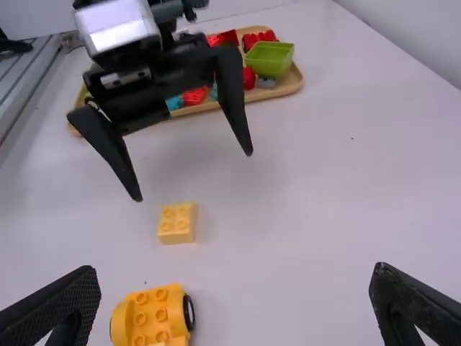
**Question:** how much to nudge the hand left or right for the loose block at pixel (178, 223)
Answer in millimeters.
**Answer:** About 53 mm to the left, I think.

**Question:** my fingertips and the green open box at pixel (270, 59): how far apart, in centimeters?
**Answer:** Around 43.1 cm to the green open box at pixel (270, 59).

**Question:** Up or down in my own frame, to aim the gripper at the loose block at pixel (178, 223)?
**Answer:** To aim directly at the loose block at pixel (178, 223), the end effector must shift, in its own frame, down.

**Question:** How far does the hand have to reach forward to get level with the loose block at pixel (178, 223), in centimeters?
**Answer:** About 15.6 cm.

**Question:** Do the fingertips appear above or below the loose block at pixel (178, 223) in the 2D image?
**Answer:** In the 2D image, the fingertips are below the loose block at pixel (178, 223).

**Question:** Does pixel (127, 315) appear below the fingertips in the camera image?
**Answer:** Yes.

